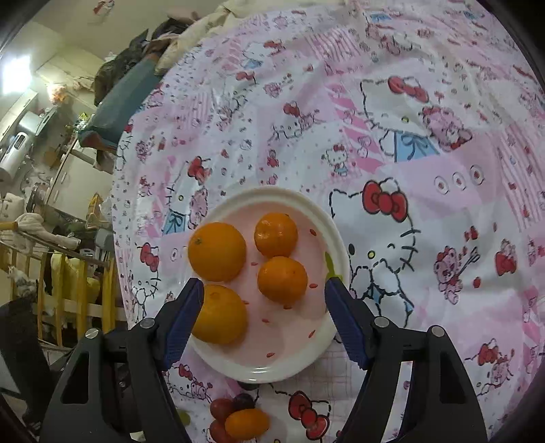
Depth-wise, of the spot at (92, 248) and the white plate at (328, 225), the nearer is the white plate at (328, 225).
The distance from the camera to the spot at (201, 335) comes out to 17.8 centimetres.
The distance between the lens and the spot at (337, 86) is 22.8 centimetres.
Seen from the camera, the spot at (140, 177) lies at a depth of 38.0 centimetres.
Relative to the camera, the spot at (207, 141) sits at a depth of 32.9 centimetres.
